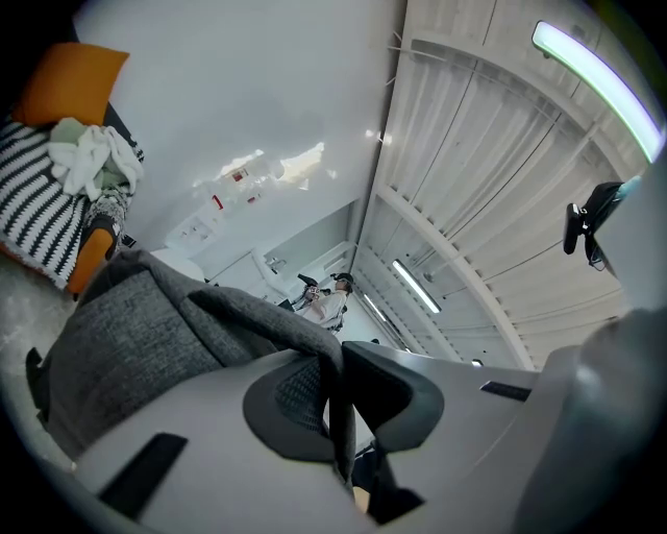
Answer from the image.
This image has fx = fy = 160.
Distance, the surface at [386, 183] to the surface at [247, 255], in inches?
roughly 85.2 in

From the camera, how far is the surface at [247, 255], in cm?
roughly 173.1 cm

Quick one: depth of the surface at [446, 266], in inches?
roughly 83.7 in

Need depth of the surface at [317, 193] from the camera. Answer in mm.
roughly 1745 mm

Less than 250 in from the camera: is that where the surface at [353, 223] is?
yep

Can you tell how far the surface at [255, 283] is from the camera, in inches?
roughly 63.8 in

